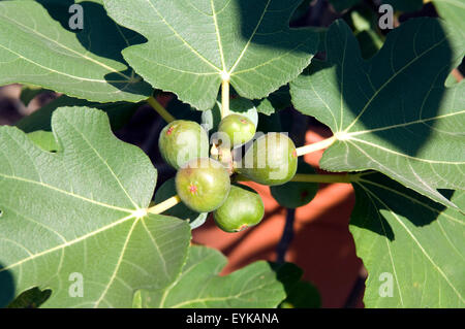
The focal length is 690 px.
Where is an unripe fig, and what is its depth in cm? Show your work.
Pixel: (270, 160)
Edges: (239, 172), (295, 149)
Size in pixels = √((295 − 239)² + (172 − 149)²) = 61 px
True size ≈ 4.5 cm
Distance = focal length × true size / size in pixels = 690 × 4.5 / 61 = 50.9 cm
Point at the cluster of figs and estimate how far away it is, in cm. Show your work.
Pixel: (225, 167)
Edges: (161, 154), (288, 181)
Size in pixels = √((288 − 161)² + (181 − 154)²) = 130 px
True size ≈ 9.7 cm
Distance = focal length × true size / size in pixels = 690 × 9.7 / 130 = 51.5 cm
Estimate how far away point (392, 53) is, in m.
0.587
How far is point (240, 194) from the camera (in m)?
0.531
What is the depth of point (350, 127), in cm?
58.5
